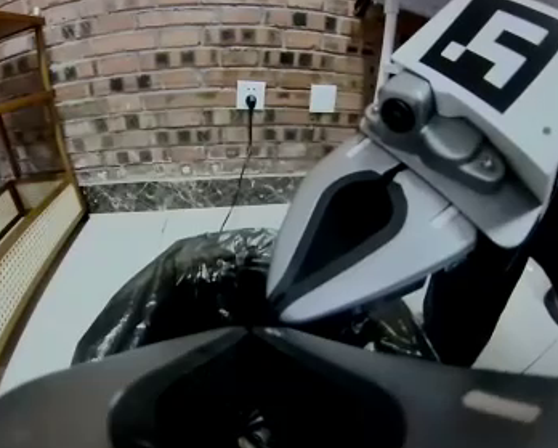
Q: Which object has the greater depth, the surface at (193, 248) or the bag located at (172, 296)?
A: The surface at (193, 248).
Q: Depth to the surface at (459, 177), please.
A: 92 mm.
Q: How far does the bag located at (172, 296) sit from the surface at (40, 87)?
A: 850 mm.
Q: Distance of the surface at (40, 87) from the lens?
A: 472 mm.
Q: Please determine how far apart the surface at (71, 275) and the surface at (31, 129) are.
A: 534 mm.
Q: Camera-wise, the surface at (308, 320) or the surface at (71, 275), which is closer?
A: The surface at (308, 320).
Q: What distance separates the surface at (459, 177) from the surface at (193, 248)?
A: 214 mm.
